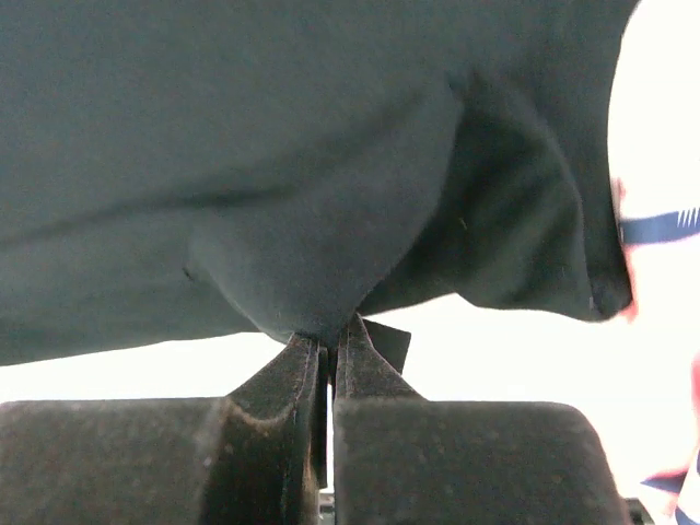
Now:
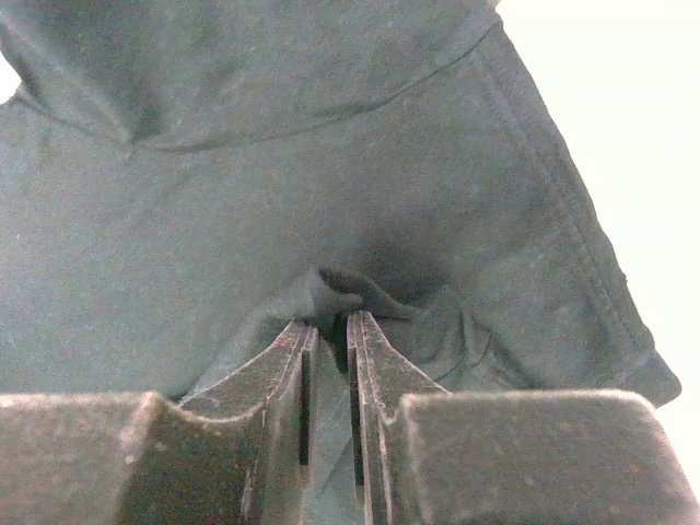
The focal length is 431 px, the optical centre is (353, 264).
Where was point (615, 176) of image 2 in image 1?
out of view
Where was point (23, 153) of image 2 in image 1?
out of view
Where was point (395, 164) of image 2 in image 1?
out of view
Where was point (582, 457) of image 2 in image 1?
on the gripper
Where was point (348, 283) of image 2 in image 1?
moved
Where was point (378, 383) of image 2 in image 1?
on the gripper
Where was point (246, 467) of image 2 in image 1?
on the gripper
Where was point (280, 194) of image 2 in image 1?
out of view
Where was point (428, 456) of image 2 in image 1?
on the gripper
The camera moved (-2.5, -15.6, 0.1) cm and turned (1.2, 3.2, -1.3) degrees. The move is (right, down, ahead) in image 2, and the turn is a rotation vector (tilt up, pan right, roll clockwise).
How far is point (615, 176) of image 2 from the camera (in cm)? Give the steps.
Match in image 1: out of view, so can't triangulate
Depth by eye ≈ 16.4 cm
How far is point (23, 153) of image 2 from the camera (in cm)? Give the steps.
Match in image 1: out of view, so can't triangulate
Depth by eye ≈ 22.4 cm
